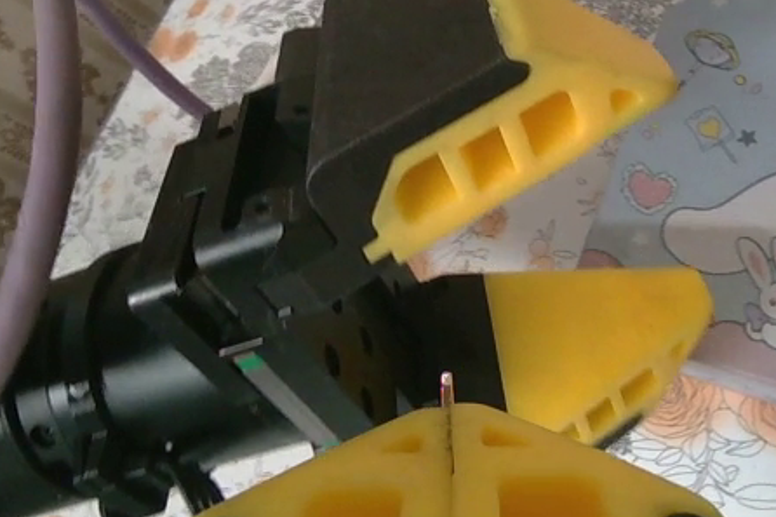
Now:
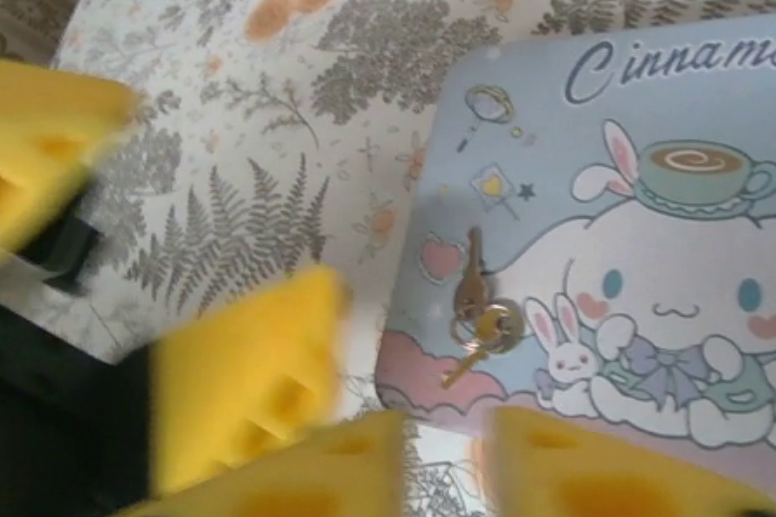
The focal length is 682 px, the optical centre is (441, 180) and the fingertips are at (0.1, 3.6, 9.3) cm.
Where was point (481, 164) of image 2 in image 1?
[698, 106]
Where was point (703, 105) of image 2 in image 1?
out of view
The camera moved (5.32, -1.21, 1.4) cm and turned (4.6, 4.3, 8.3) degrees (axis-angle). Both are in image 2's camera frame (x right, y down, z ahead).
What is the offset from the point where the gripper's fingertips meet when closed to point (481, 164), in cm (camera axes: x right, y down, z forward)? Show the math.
Match in image 1: (698, 106)
Lens distortion: small
Corrected for the turn = (698, 106) rotated by (-4.6, -4.3, -8.3) degrees = (631, 131)
Parallax in x = 631 - 481 = 150 px
Pixels from centre = 631 - 441 = 190 px
Depth = (focal length * move right - pixels from centre * move ahead) / parallax = (682 * 5.32 - 190 * 1.4) / 150 = (3628.24 - 266) / 150 = 3362.24 / 150 = 22.4 cm
Right of the camera = (x - centre x) * depth / focal length = (481 - 441) * 22.4 / 682 = 1.3 cm
Down from the camera = (y - centre y) * depth / focal length = (164 - 180) * 22.4 / 682 = -0.5 cm
Offset = (right, down, depth) - fingertips = (1.3, -0.5, 22.4) - (0.1, 3.6, 9.3) = (1.2, -4.1, 13.1) cm
If I closed now, would that point be between the fingertips? no
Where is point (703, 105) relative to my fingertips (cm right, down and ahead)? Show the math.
Match in image 1: out of view, so can't triangulate
Depth: about 19.1 cm
Right of the camera = (x - centre x) * depth / focal length = (703 - 441) * 19.1 / 682 = 7.3 cm
Down from the camera = (y - centre y) * depth / focal length = (105 - 180) * 19.1 / 682 = -2.1 cm
Offset = (right, down, depth) - fingertips = (7.3, -2.1, 19.1) - (0.1, 3.6, 9.3) = (7.2, -5.7, 9.8) cm
If I closed now, would that point be between the fingertips? no
